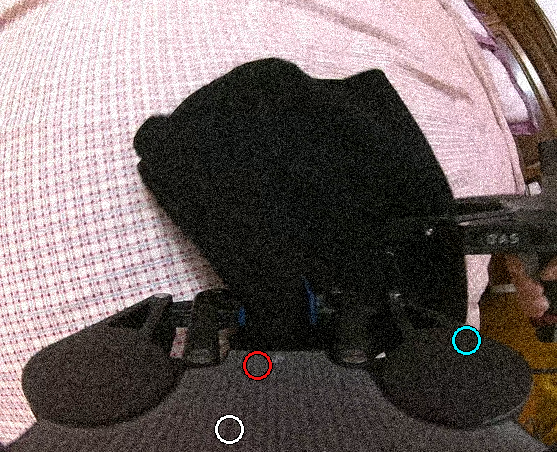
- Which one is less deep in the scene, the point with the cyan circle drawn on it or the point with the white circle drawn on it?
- The point with the white circle drawn on it.
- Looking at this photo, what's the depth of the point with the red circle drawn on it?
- Looks like 6.2 cm.
